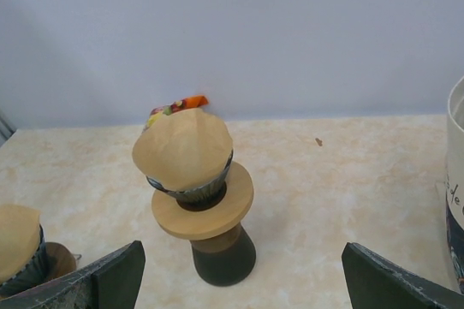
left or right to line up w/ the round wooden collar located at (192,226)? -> Left
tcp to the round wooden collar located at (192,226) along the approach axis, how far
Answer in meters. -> About 0.132 meters
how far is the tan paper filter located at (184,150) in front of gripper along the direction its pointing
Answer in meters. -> About 0.176 meters
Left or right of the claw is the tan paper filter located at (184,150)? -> Left
